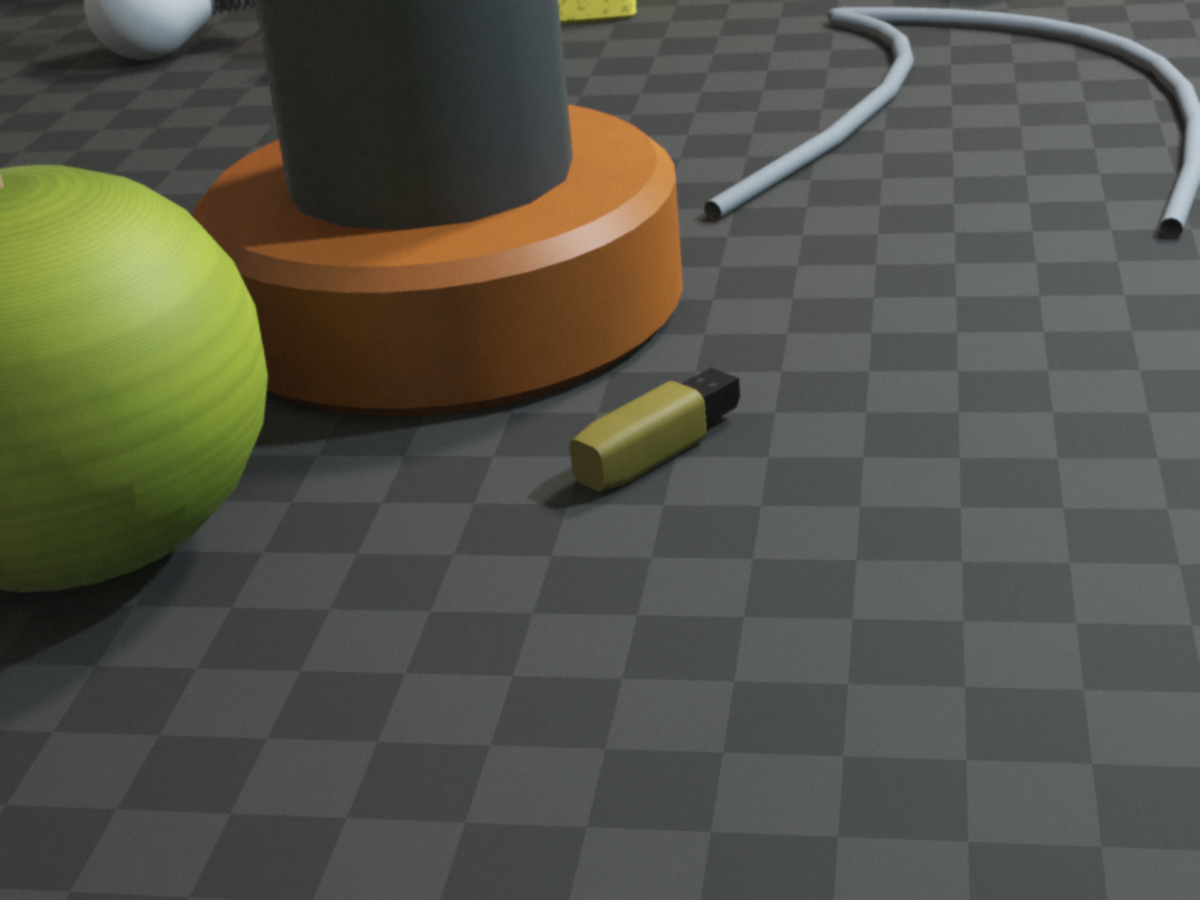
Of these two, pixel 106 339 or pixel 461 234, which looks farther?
pixel 461 234

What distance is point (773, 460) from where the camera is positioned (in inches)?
14.80

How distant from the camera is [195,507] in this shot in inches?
13.34

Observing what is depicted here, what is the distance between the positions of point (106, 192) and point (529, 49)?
0.348 feet

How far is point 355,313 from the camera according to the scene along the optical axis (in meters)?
0.391

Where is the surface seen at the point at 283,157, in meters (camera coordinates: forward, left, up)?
(0.425, 0.071, 0.066)

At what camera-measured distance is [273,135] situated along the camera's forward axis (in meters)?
0.575

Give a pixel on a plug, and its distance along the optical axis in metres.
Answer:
(651, 429), 0.371 metres

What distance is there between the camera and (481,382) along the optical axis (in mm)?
399

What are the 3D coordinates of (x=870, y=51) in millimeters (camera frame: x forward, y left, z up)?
(598, -86, 126)

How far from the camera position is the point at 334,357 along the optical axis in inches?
15.67

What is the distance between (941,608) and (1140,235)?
0.169m

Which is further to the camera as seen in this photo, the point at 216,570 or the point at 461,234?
the point at 461,234

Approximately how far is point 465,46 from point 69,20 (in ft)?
1.221

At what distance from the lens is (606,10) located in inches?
25.49

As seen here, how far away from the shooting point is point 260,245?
40.5 cm

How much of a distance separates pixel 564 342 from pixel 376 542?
67 mm

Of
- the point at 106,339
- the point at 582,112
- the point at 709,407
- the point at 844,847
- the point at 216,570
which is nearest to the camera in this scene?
the point at 844,847
